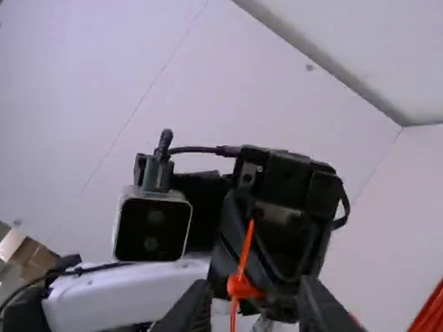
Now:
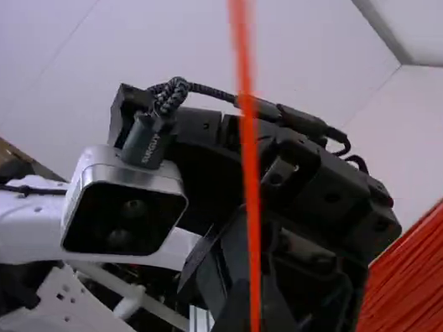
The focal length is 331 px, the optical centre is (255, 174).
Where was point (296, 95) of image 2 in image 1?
hidden
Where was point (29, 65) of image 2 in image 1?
[77, 183]
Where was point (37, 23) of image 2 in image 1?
[83, 148]
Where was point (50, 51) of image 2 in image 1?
[93, 168]
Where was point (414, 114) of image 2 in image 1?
[424, 169]
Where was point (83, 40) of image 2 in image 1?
[120, 155]
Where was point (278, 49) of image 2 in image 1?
[287, 134]
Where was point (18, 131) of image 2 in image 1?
[67, 241]
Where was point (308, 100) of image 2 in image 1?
hidden
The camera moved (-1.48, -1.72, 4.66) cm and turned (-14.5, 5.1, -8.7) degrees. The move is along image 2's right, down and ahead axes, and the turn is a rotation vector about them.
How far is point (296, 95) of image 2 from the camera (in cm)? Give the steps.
Same point in image 1: hidden, so can't triangulate
Estimated depth ~ 80.1 cm
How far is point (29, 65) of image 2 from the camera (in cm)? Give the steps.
Same point in image 1: (77, 183)
Lens distortion: small
Without the rotation = (77, 183) rotated by (14.5, -5.1, 8.7) degrees = (37, 64)
Disparity in x = 37 - 29 = 8 px, too small to triangulate
Estimated depth ~ 68.5 cm
